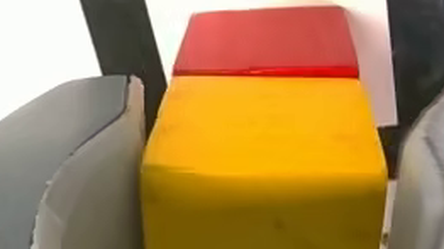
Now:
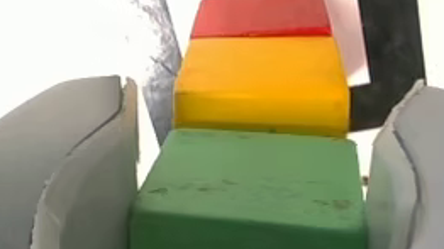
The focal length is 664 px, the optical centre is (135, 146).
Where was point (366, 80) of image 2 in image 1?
[395, 121]
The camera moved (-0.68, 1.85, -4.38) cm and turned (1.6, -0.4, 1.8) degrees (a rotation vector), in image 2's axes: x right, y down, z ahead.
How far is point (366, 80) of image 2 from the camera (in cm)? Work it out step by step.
Same point in image 1: (395, 121)
Lens distortion: small
With the camera's turn undone = (395, 121) rotated by (-1.6, 0.4, -1.8) degrees = (400, 131)
Shift in y = 131 − 80 = 51 px
Pixels from centre = 131 − 146 = -15 px
Depth = (focal length × move down − pixels from centre × move ahead) ÷ shift = (664 × 1.85 − (-15) × (-4.38)) ÷ 51 = (1228.4 − 65.7) ÷ 51 = 1162.7 ÷ 51 = 22.8 cm
